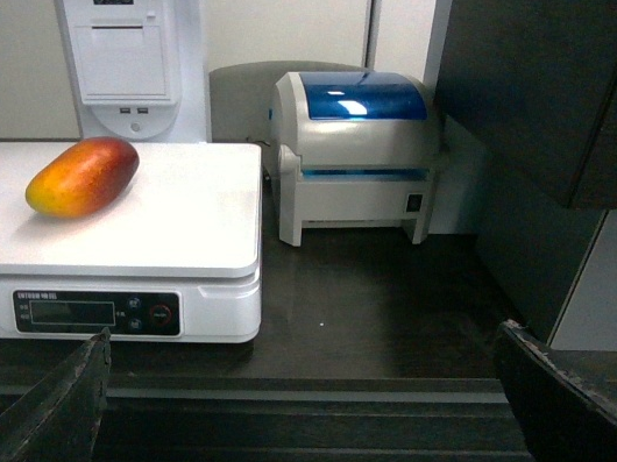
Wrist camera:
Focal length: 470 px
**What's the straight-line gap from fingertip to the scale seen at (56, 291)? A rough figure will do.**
304 millimeters

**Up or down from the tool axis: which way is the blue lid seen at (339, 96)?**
down

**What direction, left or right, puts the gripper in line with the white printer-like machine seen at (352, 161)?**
right

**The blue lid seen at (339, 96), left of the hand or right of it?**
right

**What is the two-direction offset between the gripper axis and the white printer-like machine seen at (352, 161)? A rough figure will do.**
right: 90 millimeters, then down: 104 millimeters

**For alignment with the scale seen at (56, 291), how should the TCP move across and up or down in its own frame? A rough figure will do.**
left: 163 millimeters, then down: 144 millimeters

